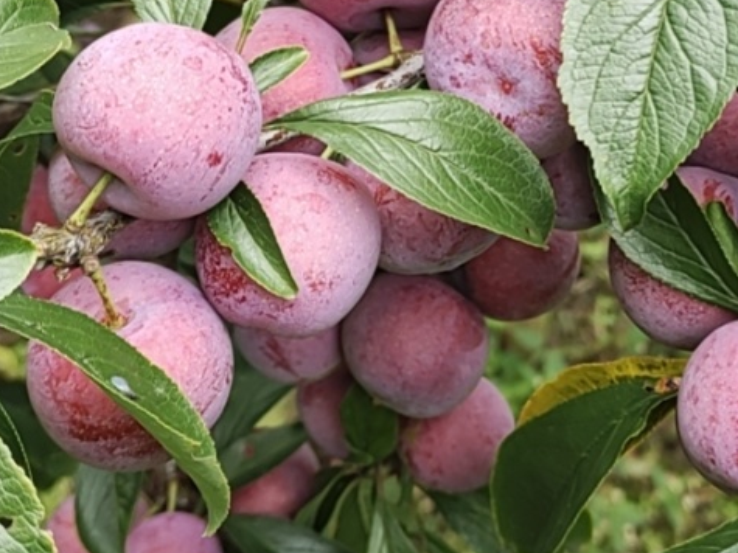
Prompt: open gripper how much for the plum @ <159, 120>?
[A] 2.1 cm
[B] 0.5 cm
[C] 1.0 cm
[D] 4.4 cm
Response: [D] 4.4 cm

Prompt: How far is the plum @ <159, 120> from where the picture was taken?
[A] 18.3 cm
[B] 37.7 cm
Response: [B] 37.7 cm

